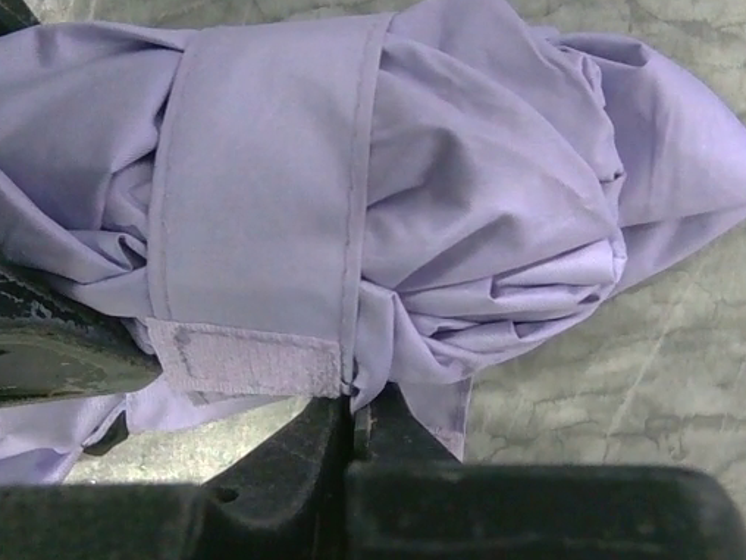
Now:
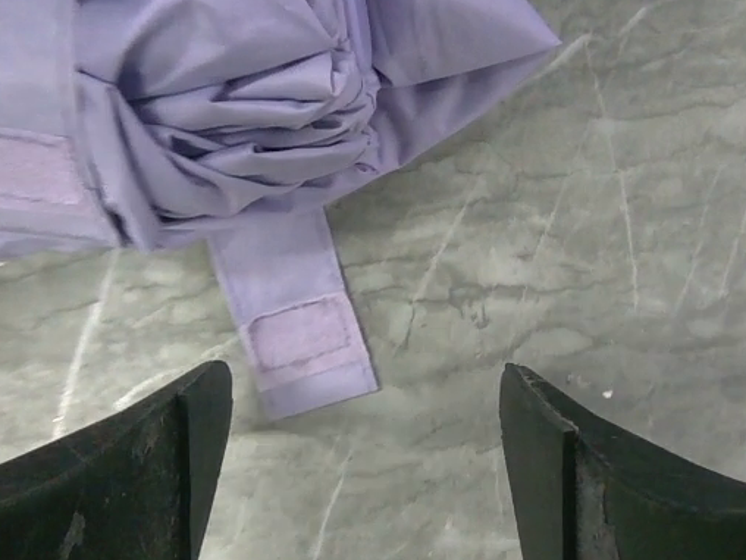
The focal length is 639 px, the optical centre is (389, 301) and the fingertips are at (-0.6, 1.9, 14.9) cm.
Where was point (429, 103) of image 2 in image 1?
[638, 242]
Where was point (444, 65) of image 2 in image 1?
[668, 211]
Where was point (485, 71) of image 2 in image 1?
[706, 214]
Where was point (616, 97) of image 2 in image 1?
out of view
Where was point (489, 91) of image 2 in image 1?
[705, 231]
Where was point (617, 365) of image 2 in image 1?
out of view
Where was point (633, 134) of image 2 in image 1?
out of view
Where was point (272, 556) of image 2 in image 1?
out of view
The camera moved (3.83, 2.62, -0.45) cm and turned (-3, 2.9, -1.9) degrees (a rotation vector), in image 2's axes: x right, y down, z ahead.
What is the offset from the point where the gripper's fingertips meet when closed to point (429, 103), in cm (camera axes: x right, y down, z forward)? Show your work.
Same point in image 1: (638, 242)
Lens distortion: small
Without the rotation = (638, 242) rotated by (3, -2.9, 1.9) degrees = (605, 217)
Disparity in x = 605 − 429 = 176 px
Pixels from centre = 605 − 389 = 216 px
Depth = (focal length × move right − pixels from centre × move ahead) ÷ disparity = (639 × 3.83 − 216 × (-0.45)) ÷ 176 = (2447.37 − (-97.2)) ÷ 176 = 2544.57 ÷ 176 = 14.5 cm
Right of the camera = (x − centre x) × depth ÷ focal length = (429 − 389) × 14.5 ÷ 639 = 0.9 cm
Down from the camera = (y − centre y) × depth ÷ focal length = (103 − 301) × 14.5 ÷ 639 = -4.5 cm
Offset = (right, down, depth) − fingertips = (0.9, -4.5, 14.5) − (-0.6, 1.9, 14.9) = (1.5, -6.4, -0.4) cm
Is that point where the fingertips would close? no
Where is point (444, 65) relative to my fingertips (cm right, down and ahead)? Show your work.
Same point in image 1: (668, 211)
Lens distortion: small
Without the rotation = (668, 211) rotated by (3, -2.9, 1.9) degrees = (636, 188)
Disparity in x = 636 − 444 = 192 px
Pixels from centre = 636 − 389 = 247 px
Depth = (focal length × move right − pixels from centre × move ahead) ÷ disparity = (639 × 3.83 − 247 × (-0.45)) ÷ 192 = (2447.37 − (-111.15)) ÷ 192 = 2558.52 ÷ 192 = 13.3 cm
Right of the camera = (x − centre x) × depth ÷ focal length = (444 − 389) × 13.3 ÷ 639 = 1.1 cm
Down from the camera = (y − centre y) × depth ÷ focal length = (65 − 301) × 13.3 ÷ 639 = -4.9 cm
Offset = (right, down, depth) − fingertips = (1.1, -4.9, 13.3) − (-0.6, 1.9, 14.9) = (1.7, -6.8, -1.6) cm
Is that point where the fingertips would close? no
